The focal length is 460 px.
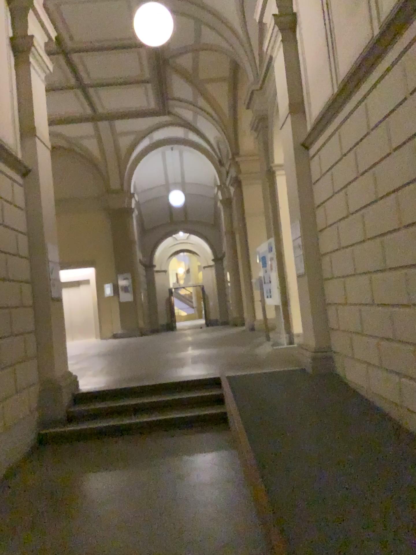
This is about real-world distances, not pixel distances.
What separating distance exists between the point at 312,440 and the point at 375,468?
59 centimetres

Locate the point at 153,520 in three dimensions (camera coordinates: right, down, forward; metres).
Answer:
(-0.33, 1.54, 2.87)

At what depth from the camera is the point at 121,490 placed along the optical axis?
3.37 metres

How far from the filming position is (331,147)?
188 inches

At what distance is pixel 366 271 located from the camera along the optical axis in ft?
13.7

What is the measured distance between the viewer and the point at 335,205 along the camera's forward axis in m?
4.80

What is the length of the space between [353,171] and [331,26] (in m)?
1.49

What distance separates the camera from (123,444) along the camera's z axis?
4.44 metres

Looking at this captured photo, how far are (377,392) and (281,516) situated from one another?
73.5 inches

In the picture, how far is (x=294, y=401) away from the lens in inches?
170

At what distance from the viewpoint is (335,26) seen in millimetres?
4398

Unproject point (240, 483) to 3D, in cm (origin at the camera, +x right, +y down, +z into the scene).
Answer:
(23, 149, 325)

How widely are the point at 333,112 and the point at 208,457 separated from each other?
345cm

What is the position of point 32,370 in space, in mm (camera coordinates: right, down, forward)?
(-1814, 1031, 4809)

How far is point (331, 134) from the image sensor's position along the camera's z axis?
4.73m

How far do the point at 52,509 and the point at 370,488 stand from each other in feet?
6.91

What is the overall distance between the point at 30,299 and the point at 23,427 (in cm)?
131

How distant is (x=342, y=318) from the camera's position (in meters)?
4.99
